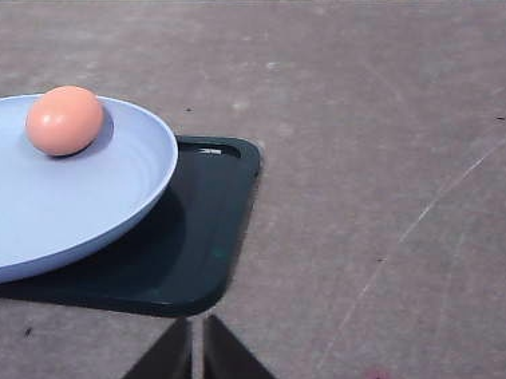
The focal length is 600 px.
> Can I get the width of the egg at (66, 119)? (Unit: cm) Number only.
5
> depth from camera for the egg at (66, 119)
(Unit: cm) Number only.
39
